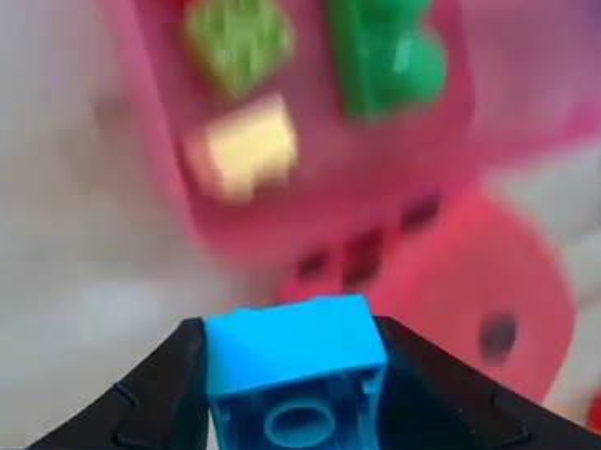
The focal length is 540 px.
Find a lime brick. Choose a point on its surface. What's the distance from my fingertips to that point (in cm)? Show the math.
Where the fingertips would meet: pixel (290, 340), depth ~ 11.0 cm
Lime brick: pixel (239, 27), depth ~ 19.5 cm
Forward = object depth - fingertip depth = 19.5 - 11.0 = 8.5 cm
Right of the fingertips ~ -1.1 cm
Down from the fingertips ~ -9.9 cm
Distance = sqrt(forward**2 + right**2 + down**2) = sqrt(8.5**2 + (-1.1)**2 + (-9.9)**2) = 13.1 cm
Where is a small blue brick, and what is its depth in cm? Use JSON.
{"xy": [297, 356], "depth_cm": 9.3}
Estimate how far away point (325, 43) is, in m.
0.233
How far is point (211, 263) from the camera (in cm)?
22.6
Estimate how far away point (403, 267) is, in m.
0.175
